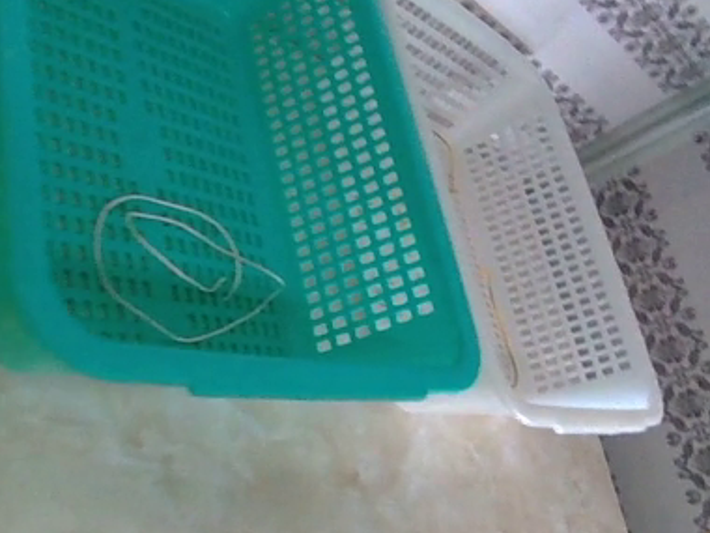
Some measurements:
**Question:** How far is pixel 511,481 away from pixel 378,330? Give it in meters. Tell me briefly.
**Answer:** Around 0.23 m.

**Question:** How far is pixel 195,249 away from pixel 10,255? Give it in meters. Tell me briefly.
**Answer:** Around 0.20 m.

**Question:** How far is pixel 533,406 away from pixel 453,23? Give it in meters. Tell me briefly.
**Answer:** Around 0.34 m.

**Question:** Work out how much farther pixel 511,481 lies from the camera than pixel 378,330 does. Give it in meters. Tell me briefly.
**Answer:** 0.15 m more distance.

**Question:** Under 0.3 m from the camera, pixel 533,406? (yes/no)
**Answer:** no

